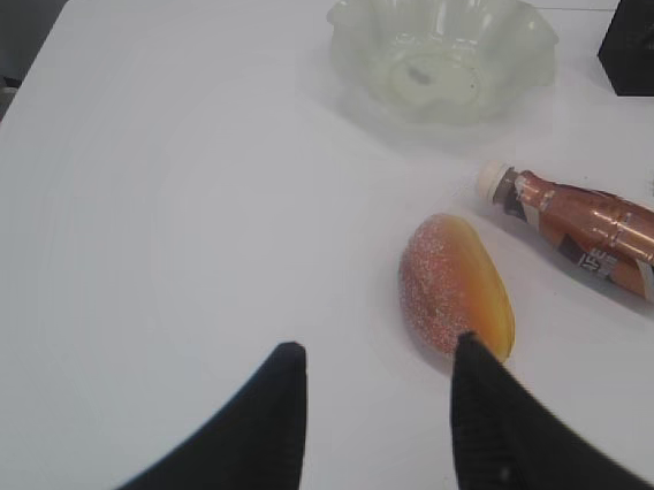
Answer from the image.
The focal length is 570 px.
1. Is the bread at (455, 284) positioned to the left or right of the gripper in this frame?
right
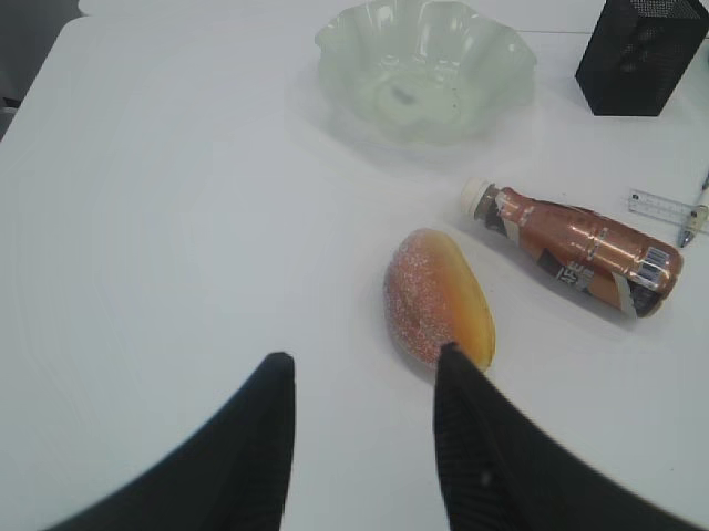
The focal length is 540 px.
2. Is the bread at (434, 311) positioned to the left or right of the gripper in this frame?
right
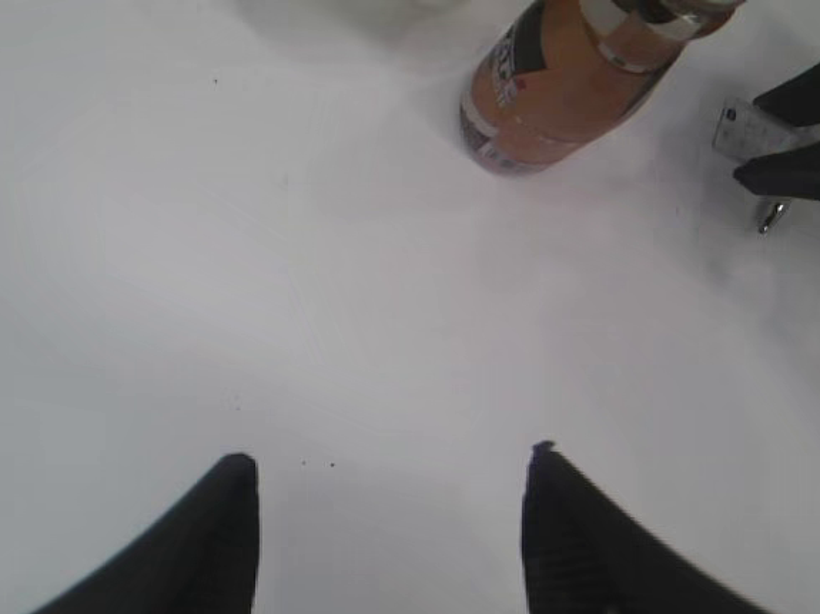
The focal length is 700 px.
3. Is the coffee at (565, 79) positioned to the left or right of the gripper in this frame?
right
